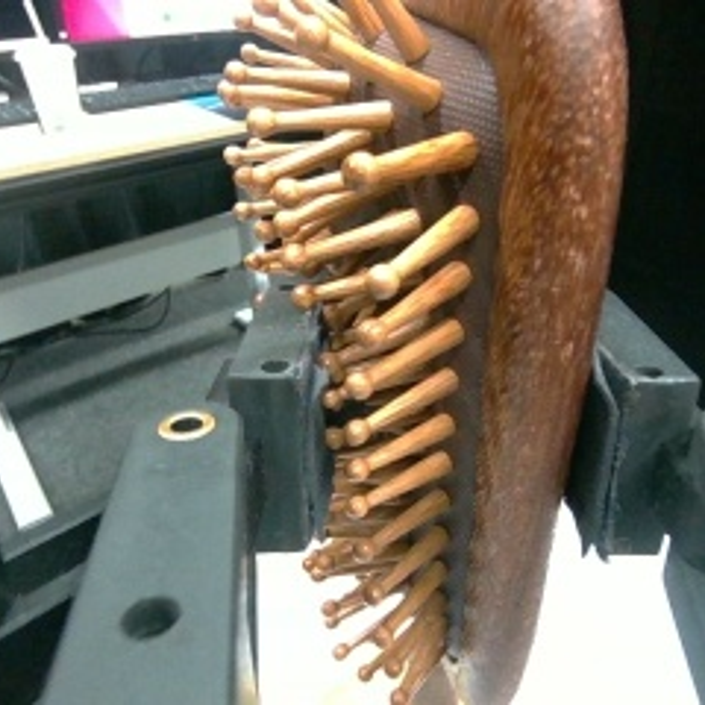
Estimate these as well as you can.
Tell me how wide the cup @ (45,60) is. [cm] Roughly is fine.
About 8 cm
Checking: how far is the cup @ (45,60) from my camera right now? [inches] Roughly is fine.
About 41 in
